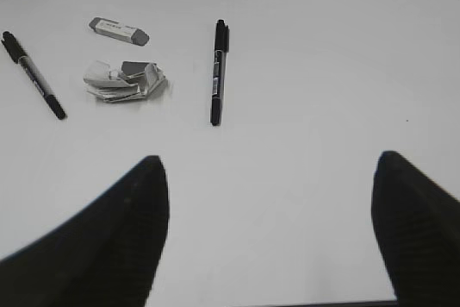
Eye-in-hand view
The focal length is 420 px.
If the camera panned left, would the waste paper located at (125, 80)'s distance from the centre of the view grow?
no

Suppose the waste paper located at (125, 80) gets bumped rightward in the photo. Does that move it toward the centre?
yes

